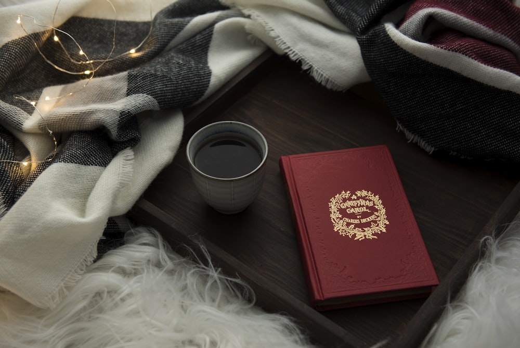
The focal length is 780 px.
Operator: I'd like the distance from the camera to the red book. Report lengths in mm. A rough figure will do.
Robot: 834 mm
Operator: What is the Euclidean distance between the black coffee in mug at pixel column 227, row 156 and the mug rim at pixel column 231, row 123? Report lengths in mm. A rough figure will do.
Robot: 36 mm
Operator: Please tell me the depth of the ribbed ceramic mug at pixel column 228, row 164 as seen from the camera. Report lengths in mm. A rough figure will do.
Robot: 828 mm
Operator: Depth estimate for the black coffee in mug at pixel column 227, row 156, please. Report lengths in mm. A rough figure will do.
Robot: 834 mm
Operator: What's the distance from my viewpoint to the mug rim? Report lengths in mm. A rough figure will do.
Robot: 837 mm
